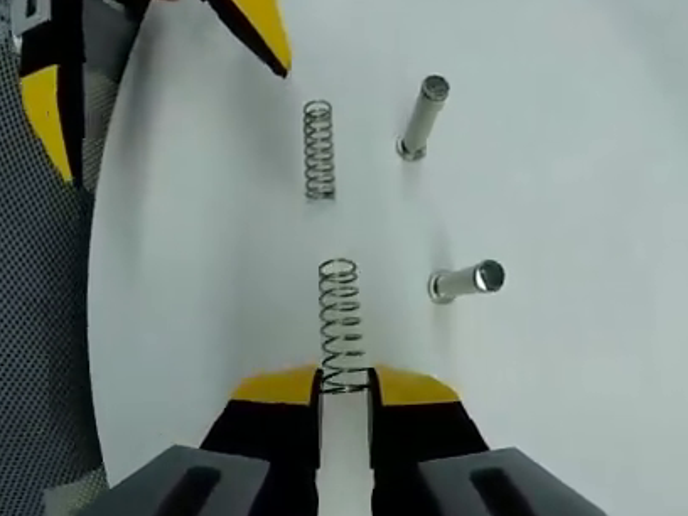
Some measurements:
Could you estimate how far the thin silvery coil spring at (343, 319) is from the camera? Approx. 17.1 cm
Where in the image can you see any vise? Vise not visible
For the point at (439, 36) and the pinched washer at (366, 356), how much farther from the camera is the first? Pinched washer not visible
